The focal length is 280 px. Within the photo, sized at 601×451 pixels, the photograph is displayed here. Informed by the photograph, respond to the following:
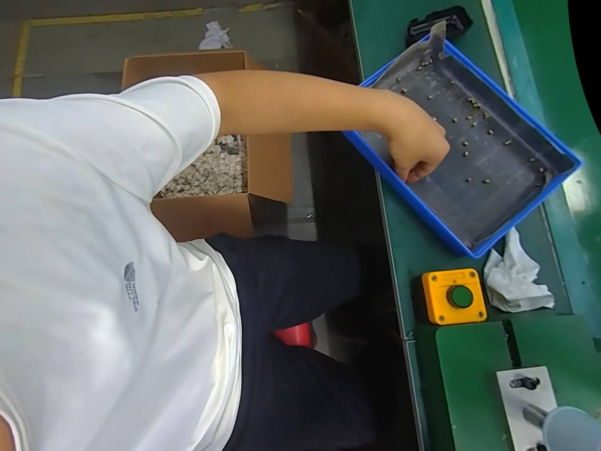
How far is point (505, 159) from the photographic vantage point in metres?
0.464

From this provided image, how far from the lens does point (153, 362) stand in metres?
0.310

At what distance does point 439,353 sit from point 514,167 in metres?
0.331

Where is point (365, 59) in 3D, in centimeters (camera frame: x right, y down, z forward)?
(13.0, -33.0, 55.8)

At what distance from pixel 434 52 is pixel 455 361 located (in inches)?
19.86

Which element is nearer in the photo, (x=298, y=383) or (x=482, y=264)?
(x=482, y=264)

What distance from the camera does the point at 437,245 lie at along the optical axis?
44.3 centimetres

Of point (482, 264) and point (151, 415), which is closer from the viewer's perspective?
point (151, 415)

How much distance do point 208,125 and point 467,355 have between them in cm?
41.6

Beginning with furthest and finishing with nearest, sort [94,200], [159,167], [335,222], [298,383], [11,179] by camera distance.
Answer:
[335,222] > [298,383] > [159,167] > [94,200] > [11,179]

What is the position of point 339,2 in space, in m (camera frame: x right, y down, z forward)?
(0.185, -1.064, 1.337)

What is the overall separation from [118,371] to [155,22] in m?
1.920

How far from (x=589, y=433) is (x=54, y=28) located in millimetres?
2358

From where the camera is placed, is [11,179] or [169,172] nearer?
[11,179]

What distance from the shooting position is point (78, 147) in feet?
0.666

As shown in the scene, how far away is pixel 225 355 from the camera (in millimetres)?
456

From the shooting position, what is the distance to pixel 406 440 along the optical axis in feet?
3.020

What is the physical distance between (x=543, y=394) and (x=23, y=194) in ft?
1.698

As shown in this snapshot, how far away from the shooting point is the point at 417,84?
498mm

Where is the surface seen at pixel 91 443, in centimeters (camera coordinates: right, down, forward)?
(-16.3, 16.9, 21.8)

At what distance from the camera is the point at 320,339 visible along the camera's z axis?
3.550 feet

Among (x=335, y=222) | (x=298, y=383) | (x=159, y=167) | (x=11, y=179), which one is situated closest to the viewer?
(x=11, y=179)

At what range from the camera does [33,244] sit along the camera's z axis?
177 mm
